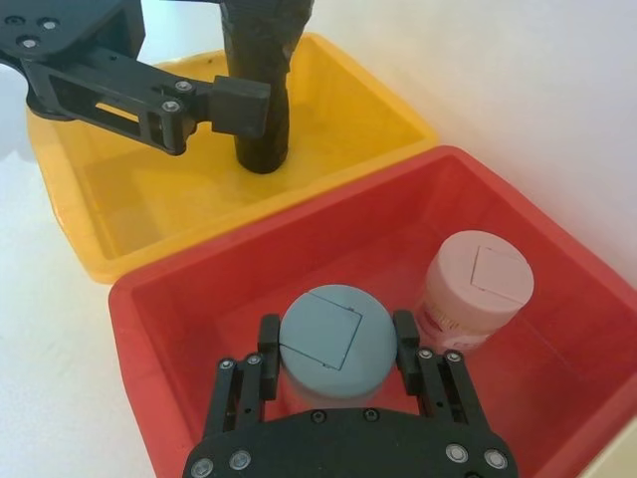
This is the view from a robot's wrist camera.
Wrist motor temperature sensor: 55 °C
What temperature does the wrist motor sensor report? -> The wrist motor sensor reports 55 °C.
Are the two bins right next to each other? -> Yes, they are side by side.
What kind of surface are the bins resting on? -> They are resting on a plain white or pale surface.
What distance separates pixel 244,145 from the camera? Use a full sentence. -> Pixel 244,145 sits 12.5 inches from the camera.
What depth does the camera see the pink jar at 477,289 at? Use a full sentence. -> The z-distance from the camera to the pink jar at 477,289 is 7.6 inches.
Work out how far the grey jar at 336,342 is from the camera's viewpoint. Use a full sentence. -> Seen from the camera, the grey jar at 336,342 lies at a depth of 6.4 inches.
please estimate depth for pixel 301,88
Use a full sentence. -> The camera's distance to pixel 301,88 comes out to 15.4 inches.
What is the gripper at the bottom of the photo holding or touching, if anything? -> It has a jar with a grey-blue lid between its fingers.
